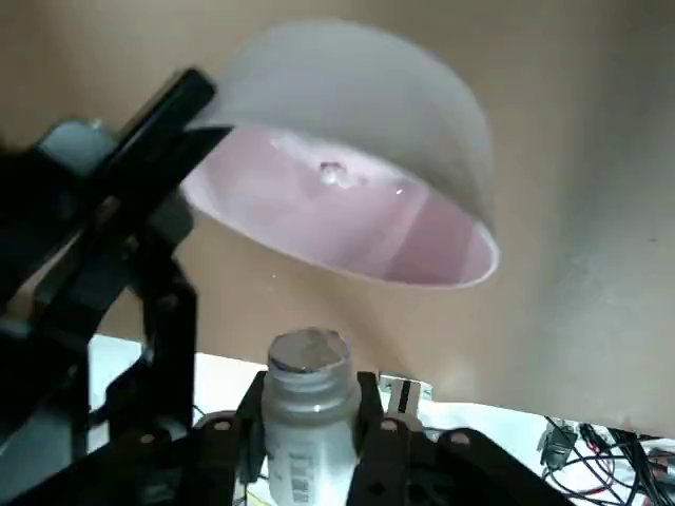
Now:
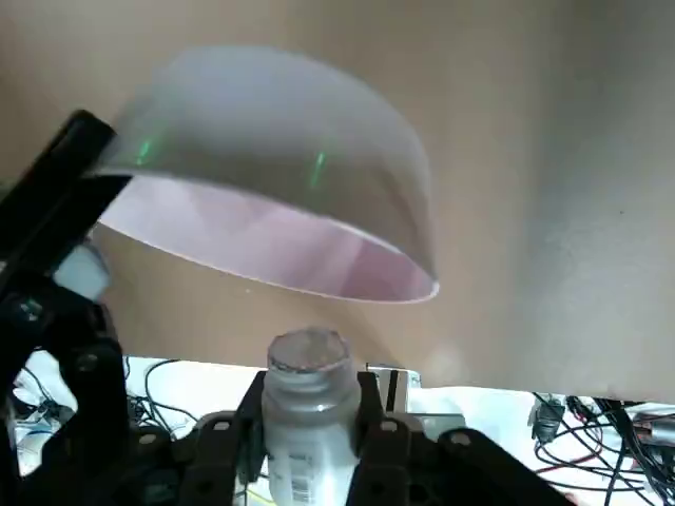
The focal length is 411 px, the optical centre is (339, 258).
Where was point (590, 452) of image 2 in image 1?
[600, 484]
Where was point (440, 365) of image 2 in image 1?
[453, 379]
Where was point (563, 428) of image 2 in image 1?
[574, 456]
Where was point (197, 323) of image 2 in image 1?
[217, 316]
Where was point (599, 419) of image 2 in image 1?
[612, 450]
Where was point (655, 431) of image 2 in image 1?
[671, 469]
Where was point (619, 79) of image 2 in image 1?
[659, 107]
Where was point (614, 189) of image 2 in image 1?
[645, 216]
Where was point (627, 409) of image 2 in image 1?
[642, 443]
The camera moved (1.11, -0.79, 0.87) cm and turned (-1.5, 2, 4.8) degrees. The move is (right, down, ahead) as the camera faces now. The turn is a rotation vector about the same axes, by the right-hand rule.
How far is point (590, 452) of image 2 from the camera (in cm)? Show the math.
In image 1: (600, 484)
Lens distortion: small
Corrected for the turn = (600, 484) rotated by (1.5, -2, -4.8) degrees = (594, 444)
Shift in y = 444 − 452 = -8 px, too small to triangulate
Depth by eye ≈ 63.3 cm
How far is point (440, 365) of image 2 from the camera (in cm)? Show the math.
In image 1: (453, 379)
Lens distortion: small
Corrected for the turn = (453, 379) rotated by (1.5, -2, -4.8) degrees = (446, 357)
Shift in y = 357 − 365 = -8 px, too small to triangulate
Depth by eye ≈ 58.0 cm
